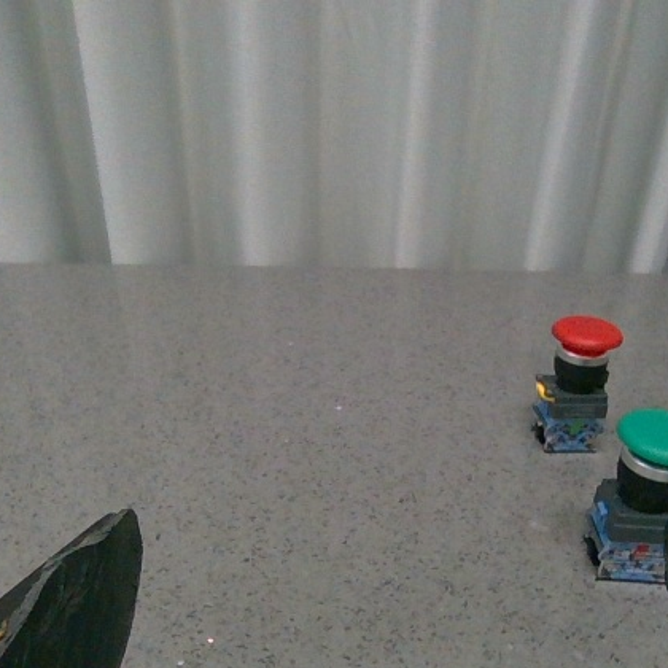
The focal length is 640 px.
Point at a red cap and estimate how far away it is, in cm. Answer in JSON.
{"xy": [586, 334], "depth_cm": 35.3}
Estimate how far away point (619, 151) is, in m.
0.635
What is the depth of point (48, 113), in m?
0.640
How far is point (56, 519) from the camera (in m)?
0.326
